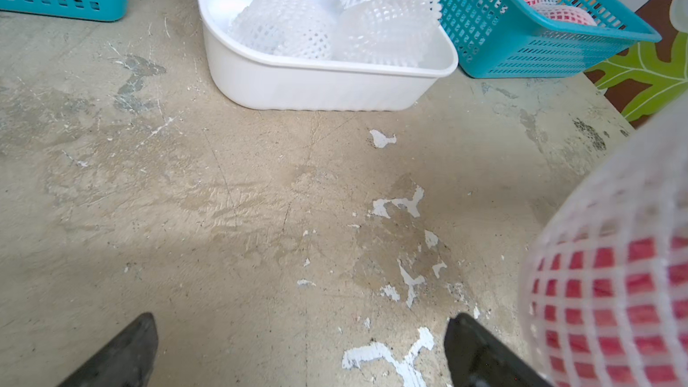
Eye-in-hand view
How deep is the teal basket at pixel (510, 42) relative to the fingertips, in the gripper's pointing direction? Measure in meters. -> around 0.311 meters
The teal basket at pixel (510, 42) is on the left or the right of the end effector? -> right
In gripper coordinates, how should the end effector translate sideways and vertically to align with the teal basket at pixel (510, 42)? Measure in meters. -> right: 0.245 meters, up: 0.049 meters
